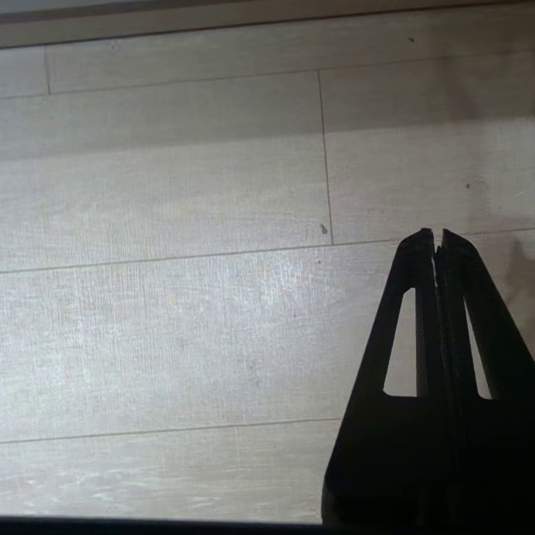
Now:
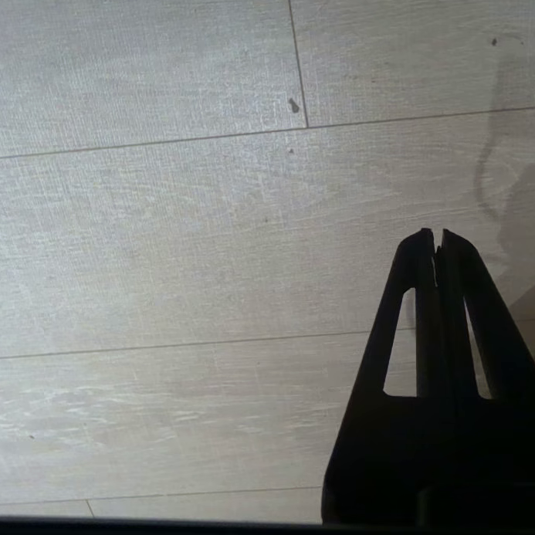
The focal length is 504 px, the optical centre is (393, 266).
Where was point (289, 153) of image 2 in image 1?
[317, 263]
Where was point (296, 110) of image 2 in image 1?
[325, 232]
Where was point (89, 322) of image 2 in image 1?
[134, 404]
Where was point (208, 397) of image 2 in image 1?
[226, 482]
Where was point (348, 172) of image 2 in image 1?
[361, 278]
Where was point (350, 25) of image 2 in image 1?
[366, 175]
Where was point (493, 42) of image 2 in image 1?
[467, 186]
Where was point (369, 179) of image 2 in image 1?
[377, 283]
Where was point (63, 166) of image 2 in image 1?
[144, 271]
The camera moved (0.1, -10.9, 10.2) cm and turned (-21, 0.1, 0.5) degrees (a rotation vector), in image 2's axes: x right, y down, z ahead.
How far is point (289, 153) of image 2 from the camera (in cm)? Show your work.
In image 1: (317, 263)
Lens distortion: small
With the camera's turn undone = (317, 263) rotated by (21, -0.1, -0.5) degrees = (310, 70)
Shift in y = 70 - 153 = -83 px
Pixels from centre = 70 - 266 = -196 px
Depth = (focal length × move down - pixels from centre × move ahead) / shift = (504 × (-10.9) - (-196) × 10.2) / (-83) = (-5493.6 - (-1999.2)) / (-83) = -3494.4 / (-83) = 42.1 cm
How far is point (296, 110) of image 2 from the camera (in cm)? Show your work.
In image 1: (325, 232)
Lens distortion: small
With the camera's turn undone = (325, 232) rotated by (21, -0.1, -0.5) degrees = (316, 33)
Shift in y = 33 - 110 = -77 px
Pixels from centre = 33 - 266 = -233 px
Depth = (focal length × move down - pixels from centre × move ahead) / shift = (504 × (-10.9) - (-233) × 10.2) / (-77) = (-5493.6 - (-2376.6)) / (-77) = -3117 / (-77) = 40.5 cm
